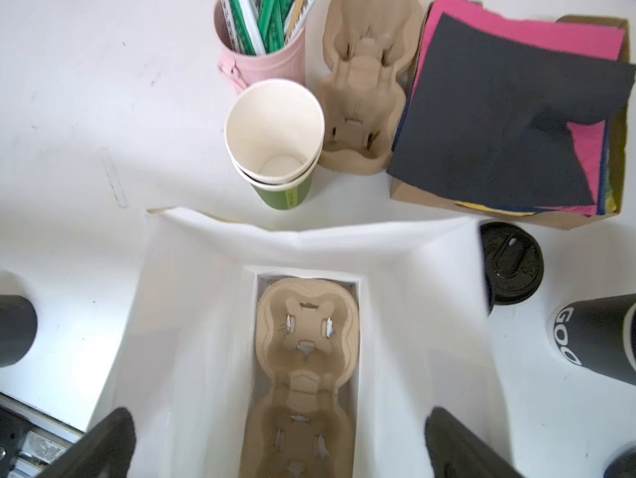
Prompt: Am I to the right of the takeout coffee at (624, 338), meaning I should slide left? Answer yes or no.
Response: No

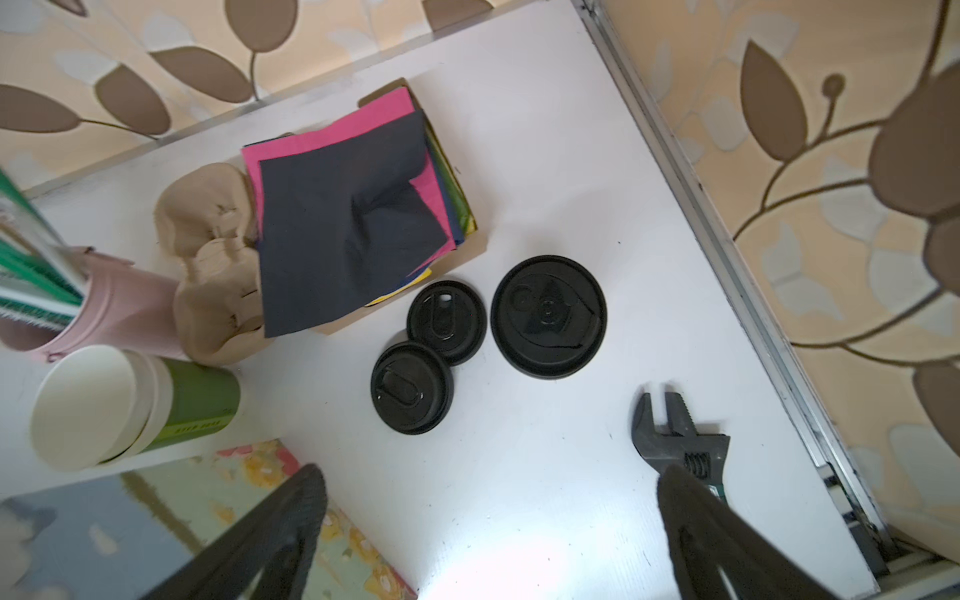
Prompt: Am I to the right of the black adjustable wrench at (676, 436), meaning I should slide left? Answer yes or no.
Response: No

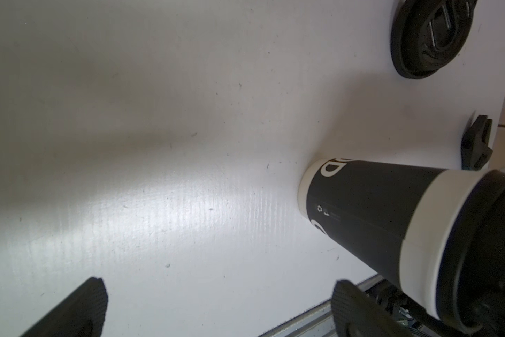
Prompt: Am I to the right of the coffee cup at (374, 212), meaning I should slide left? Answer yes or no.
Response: No

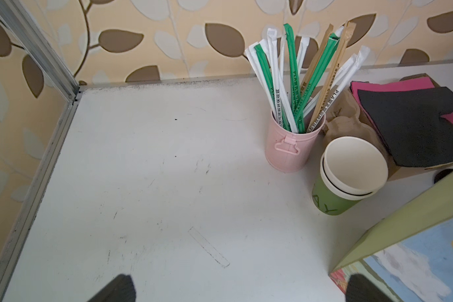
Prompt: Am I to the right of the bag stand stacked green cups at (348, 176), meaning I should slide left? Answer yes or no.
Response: No

